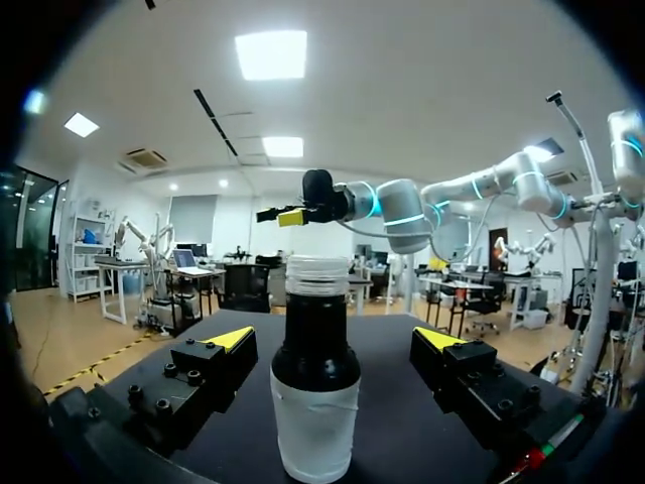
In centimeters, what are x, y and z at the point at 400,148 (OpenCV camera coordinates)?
(87.9, -123.0, 232.4)

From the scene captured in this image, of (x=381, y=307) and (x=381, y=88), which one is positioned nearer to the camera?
(x=381, y=88)

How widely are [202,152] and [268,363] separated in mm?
2862

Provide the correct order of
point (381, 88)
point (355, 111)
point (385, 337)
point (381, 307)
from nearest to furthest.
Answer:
point (385, 337) → point (381, 88) → point (355, 111) → point (381, 307)

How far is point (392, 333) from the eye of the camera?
0.53 meters

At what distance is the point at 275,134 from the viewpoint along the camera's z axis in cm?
209.1

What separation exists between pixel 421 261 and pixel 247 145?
4038mm

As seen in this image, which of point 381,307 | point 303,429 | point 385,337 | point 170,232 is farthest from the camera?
point 381,307

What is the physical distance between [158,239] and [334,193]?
2395 millimetres

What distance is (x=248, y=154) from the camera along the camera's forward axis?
2468 mm

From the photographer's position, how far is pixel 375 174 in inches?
122.36

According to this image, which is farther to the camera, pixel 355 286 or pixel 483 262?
pixel 483 262

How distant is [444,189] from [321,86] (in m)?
1.40

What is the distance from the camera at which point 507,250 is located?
2991 millimetres

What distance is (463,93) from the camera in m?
1.18

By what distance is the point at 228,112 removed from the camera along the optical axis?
1.59 metres

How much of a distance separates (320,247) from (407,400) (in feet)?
11.64

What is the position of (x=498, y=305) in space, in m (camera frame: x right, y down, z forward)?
(2.554, 0.851, 2.398)

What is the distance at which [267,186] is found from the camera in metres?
3.33

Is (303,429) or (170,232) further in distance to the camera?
(170,232)

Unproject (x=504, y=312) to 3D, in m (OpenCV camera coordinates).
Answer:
(3.713, 1.344, 3.248)

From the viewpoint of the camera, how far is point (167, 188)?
9.641ft

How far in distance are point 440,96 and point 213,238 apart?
12.587 feet
